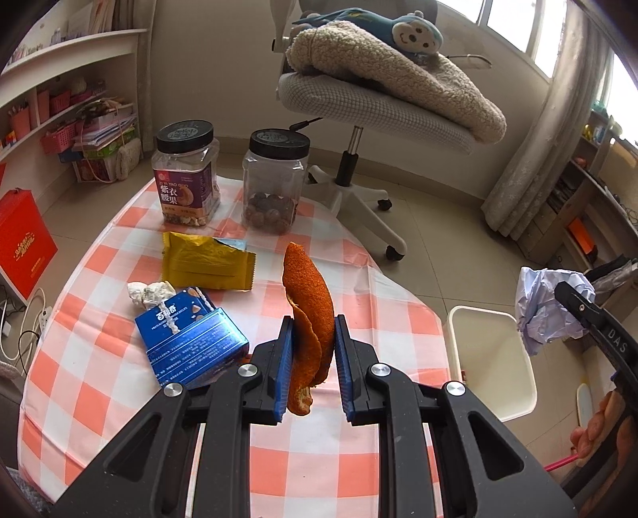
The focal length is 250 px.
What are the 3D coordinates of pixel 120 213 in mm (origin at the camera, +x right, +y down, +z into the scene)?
(-400, -104, 382)

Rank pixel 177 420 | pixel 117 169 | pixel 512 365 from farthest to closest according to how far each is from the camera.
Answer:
pixel 117 169, pixel 512 365, pixel 177 420

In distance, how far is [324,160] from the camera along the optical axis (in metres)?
1.21

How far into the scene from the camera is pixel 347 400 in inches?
2.73

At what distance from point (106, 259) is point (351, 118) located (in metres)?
0.49

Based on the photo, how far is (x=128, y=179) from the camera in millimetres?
887

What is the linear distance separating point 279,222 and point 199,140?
19.0cm

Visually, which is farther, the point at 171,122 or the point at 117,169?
the point at 171,122

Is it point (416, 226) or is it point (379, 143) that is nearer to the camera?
point (416, 226)

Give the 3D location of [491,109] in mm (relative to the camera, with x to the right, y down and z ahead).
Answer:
(422, -367, 381)

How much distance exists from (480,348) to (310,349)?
55.7cm

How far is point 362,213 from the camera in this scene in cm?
78.3

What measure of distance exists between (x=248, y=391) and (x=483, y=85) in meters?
1.49

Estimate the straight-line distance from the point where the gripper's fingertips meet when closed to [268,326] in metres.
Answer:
0.19

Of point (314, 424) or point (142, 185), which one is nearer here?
point (314, 424)

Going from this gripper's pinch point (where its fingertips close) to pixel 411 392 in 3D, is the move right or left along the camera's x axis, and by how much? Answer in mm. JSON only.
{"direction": "right", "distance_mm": 30}

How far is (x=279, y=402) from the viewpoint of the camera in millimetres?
68

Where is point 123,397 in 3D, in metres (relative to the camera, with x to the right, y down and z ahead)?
(-0.225, 0.158, 0.192)

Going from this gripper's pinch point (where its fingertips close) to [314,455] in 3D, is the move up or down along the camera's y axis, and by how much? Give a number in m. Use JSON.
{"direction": "down", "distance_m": 0.172}

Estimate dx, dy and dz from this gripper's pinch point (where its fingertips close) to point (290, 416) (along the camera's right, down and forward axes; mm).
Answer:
(-26, 134, 104)

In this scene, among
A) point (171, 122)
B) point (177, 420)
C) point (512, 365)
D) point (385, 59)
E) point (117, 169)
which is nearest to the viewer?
point (177, 420)

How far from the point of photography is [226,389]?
66 millimetres

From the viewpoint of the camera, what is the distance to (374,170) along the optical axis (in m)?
1.23

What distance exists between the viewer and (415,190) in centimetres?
127.4

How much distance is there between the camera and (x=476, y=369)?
470mm

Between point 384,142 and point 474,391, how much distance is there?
1.16m

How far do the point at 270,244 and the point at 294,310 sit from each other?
0.30 metres
